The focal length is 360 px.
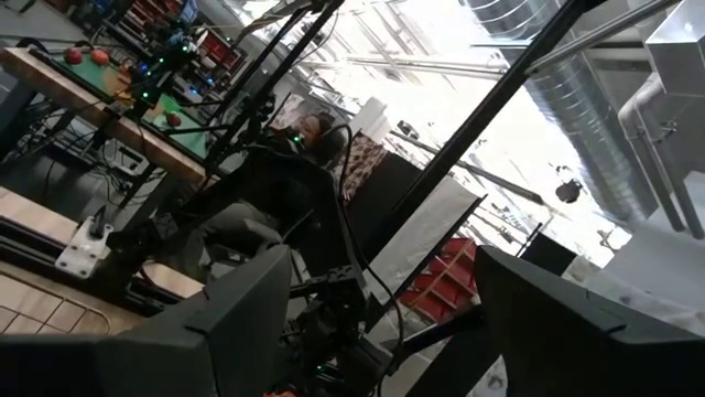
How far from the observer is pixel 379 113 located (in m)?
4.672

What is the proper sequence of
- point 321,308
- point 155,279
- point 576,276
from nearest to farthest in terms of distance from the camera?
point 321,308 → point 155,279 → point 576,276

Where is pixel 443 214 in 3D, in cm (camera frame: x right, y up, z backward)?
(69.7, -10.3, -281.1)

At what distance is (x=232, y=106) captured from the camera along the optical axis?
2.779 metres

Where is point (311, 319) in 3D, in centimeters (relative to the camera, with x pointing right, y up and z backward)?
(-6.6, -17.9, -54.2)

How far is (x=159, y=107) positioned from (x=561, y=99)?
2.699 meters

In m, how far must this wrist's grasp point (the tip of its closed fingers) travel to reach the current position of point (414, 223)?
2.896

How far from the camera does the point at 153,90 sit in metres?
1.631

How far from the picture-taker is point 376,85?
15.560 feet

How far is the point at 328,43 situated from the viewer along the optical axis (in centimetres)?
463.1

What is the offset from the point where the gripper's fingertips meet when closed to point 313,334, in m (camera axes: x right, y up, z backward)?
(-0.073, -0.183, -0.430)

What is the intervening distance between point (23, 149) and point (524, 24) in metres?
3.117

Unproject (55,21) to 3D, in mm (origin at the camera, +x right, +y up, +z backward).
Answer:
(-3646, 2190, -4309)

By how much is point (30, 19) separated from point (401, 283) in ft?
17.311

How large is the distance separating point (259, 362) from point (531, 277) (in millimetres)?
65

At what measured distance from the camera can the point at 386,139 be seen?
463.5 cm

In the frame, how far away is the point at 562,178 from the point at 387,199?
1.886 meters

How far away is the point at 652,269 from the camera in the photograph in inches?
109.44

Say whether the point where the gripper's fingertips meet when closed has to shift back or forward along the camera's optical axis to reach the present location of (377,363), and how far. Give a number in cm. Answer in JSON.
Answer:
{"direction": "forward", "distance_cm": 43.3}

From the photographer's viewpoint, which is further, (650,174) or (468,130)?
(650,174)

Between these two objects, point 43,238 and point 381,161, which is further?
point 381,161

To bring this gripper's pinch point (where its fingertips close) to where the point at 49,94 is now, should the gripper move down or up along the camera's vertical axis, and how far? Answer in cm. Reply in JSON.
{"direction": "up", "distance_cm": 40.5}

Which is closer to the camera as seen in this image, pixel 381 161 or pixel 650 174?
pixel 650 174

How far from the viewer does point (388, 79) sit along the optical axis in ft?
15.503

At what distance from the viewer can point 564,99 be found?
264.1cm

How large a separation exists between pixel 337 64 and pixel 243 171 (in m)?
4.506

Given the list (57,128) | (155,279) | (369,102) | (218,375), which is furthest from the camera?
(369,102)
